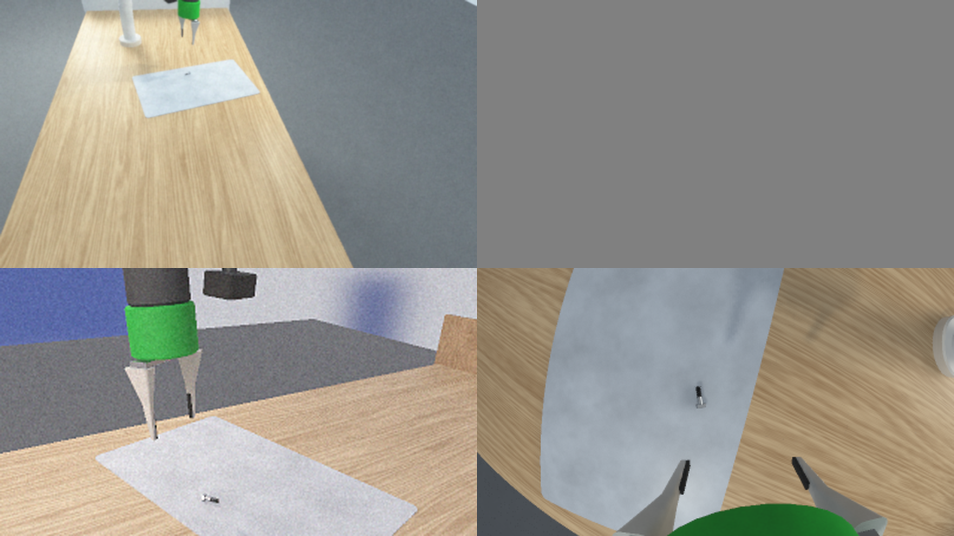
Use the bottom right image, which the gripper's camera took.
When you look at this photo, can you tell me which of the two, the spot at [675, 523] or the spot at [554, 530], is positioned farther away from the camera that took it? the spot at [554, 530]
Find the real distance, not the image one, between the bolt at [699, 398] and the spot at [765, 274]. 15.2 cm
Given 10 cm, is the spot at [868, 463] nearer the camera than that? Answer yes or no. no
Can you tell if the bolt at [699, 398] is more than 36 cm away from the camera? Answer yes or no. no
